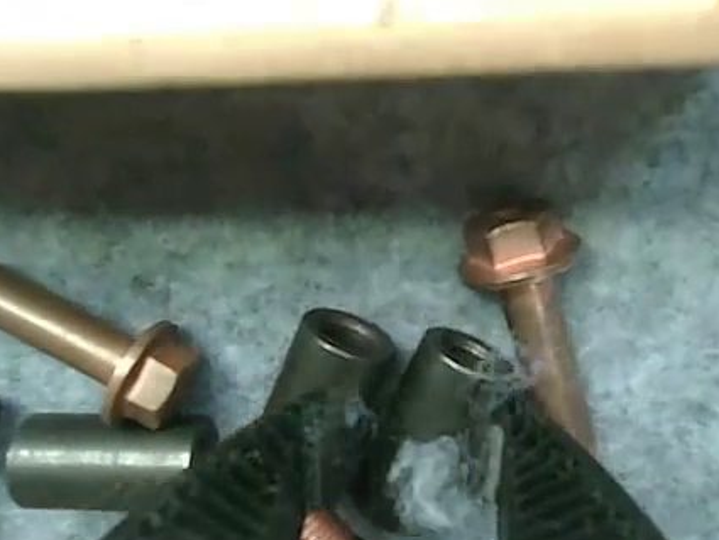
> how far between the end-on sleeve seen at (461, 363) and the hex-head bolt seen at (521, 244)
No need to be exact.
2 cm.
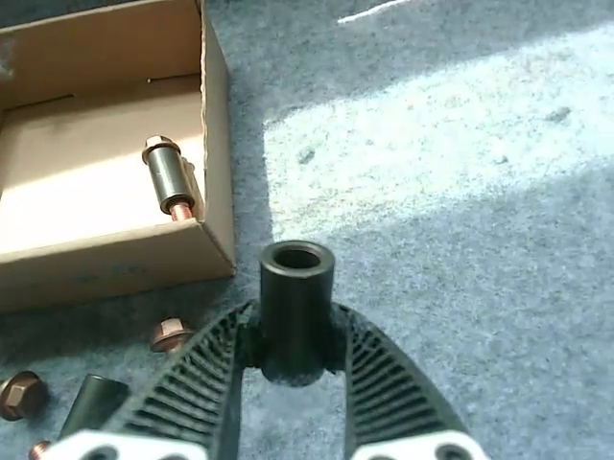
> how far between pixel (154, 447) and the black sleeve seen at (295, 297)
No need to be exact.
4 cm.
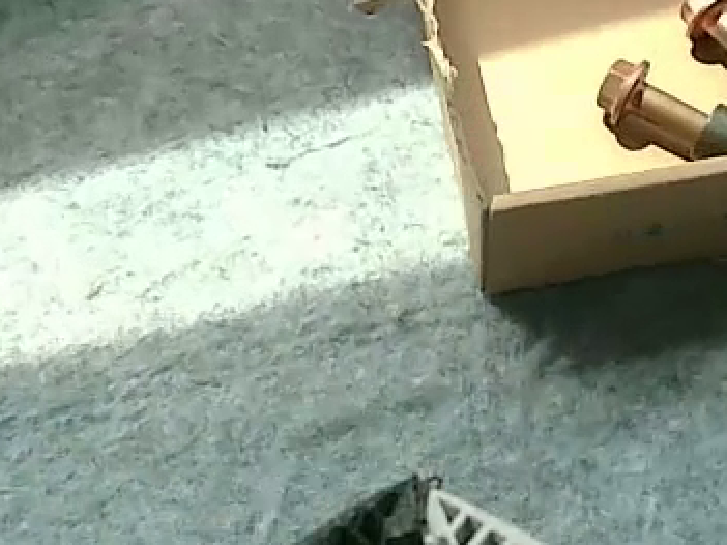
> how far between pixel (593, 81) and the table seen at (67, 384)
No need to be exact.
18 cm.
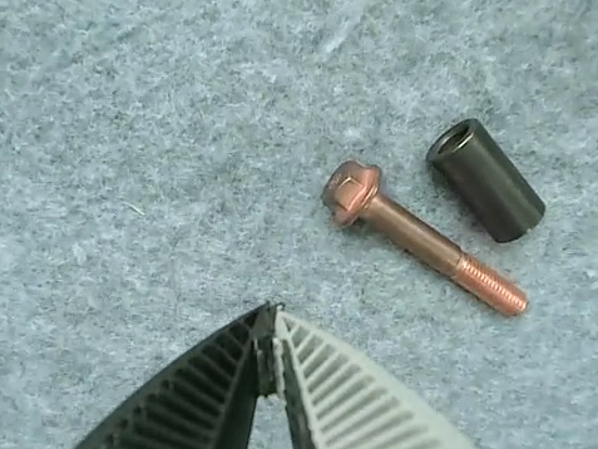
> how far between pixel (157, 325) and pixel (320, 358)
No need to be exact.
10 cm.
